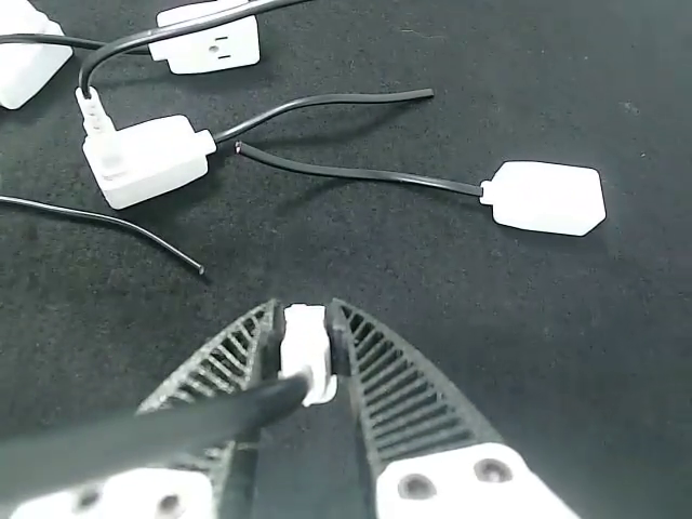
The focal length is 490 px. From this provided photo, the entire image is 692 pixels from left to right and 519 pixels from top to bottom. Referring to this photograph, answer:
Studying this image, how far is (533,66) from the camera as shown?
29.1cm

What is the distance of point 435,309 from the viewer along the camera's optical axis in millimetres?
222

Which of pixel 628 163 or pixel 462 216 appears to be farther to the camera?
pixel 628 163

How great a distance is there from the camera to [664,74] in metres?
0.297

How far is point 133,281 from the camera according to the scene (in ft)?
0.715

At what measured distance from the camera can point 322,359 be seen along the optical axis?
11.9 cm

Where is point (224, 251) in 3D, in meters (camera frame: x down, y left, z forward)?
(0.000, 0.054, 0.227)

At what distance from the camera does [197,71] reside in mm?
268

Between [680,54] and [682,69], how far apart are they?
13 mm

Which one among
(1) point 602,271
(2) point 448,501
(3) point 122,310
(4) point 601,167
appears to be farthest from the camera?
(4) point 601,167

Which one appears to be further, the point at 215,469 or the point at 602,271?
the point at 602,271

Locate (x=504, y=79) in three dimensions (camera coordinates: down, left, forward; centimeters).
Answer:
(-10.0, -9.5, 28.5)

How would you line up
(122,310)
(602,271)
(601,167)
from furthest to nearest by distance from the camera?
(601,167), (602,271), (122,310)

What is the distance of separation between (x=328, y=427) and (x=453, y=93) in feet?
0.629

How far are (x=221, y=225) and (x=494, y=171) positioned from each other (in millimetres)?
142

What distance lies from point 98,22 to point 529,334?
0.285 meters

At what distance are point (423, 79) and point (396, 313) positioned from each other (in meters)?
0.141

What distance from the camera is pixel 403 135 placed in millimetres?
263

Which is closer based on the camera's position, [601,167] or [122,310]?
[122,310]

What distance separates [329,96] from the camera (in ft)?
0.865

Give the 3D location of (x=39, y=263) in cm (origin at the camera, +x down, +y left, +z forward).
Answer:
(0.5, 13.3, 21.8)

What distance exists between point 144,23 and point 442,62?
17.4 centimetres

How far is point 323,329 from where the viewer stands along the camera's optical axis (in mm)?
126
